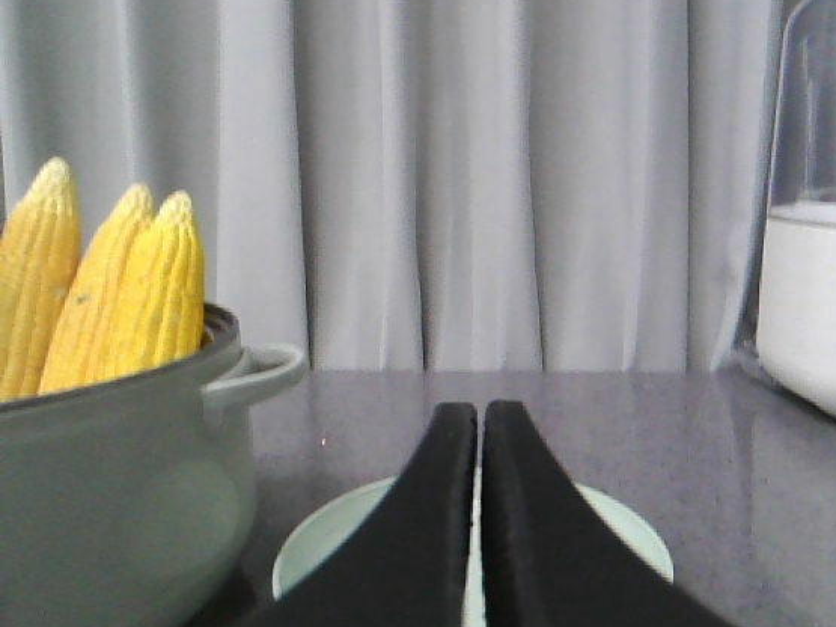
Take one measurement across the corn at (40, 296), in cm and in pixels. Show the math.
Physical span ~ 12.8 cm
Edge pixels: (40, 169), (40, 377)
Apparent span = 377 - 169 = 208 px
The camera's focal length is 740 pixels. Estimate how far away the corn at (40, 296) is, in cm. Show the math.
Depth = focal length * physical span / apparent span = 740 * 12.8 / 208 = 45.5 cm
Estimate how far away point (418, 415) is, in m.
0.668
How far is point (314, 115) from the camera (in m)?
0.772
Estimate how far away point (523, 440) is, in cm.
10.2
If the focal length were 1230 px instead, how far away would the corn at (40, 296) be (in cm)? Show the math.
Depth = focal length * physical span / apparent span = 1230 * 12.8 / 208 = 75.7 cm
